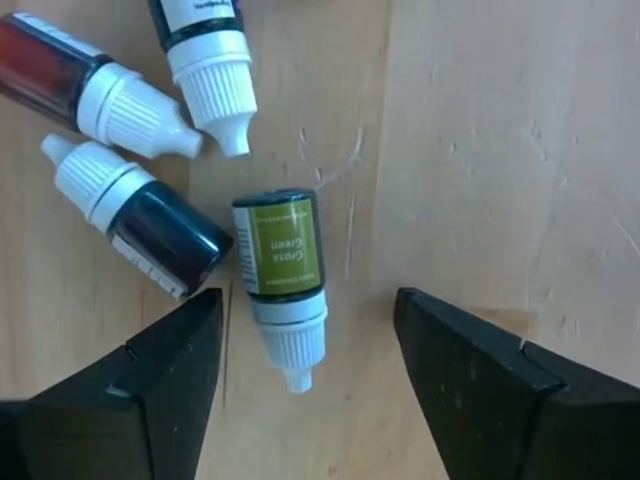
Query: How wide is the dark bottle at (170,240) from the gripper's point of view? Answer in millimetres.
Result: approximately 17mm
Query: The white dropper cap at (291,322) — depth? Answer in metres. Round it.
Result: approximately 0.10m
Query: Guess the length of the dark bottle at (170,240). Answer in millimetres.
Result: approximately 49mm
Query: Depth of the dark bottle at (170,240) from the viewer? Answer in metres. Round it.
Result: approximately 0.10m
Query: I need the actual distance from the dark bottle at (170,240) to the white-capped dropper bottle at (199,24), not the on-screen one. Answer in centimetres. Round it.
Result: approximately 5cm
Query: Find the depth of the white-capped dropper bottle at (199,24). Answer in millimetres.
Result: approximately 87mm
